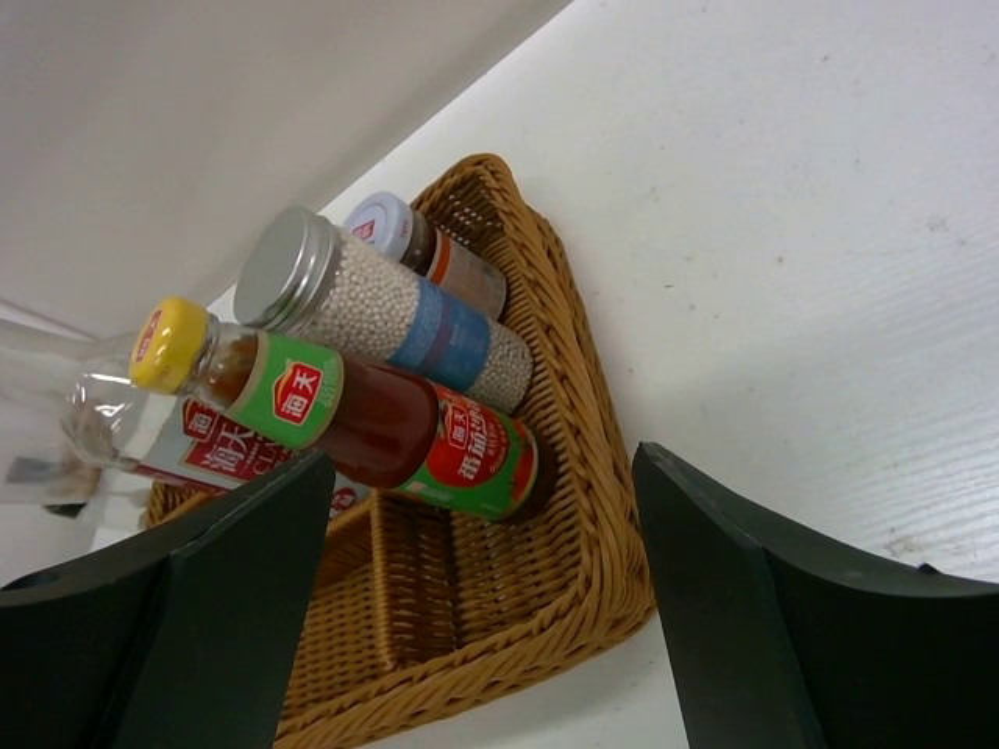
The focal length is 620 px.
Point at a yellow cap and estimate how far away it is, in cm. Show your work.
Location: (172, 339)
Opposite edges: (151, 389), (186, 301)
Size in the image = √((186 − 151)² + (389 − 301)²) = 95 px
True size ≈ 3.1 cm
Distance from the camera = focal length × true size / size in the image = 620 × 3.1 / 95 = 20.2 cm
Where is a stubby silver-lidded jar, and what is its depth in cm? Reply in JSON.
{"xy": [317, 284], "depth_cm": 25.3}
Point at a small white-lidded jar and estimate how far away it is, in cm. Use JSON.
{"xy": [383, 219], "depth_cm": 33.0}
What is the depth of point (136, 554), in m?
0.084
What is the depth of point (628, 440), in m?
0.301
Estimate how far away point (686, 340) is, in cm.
30.1
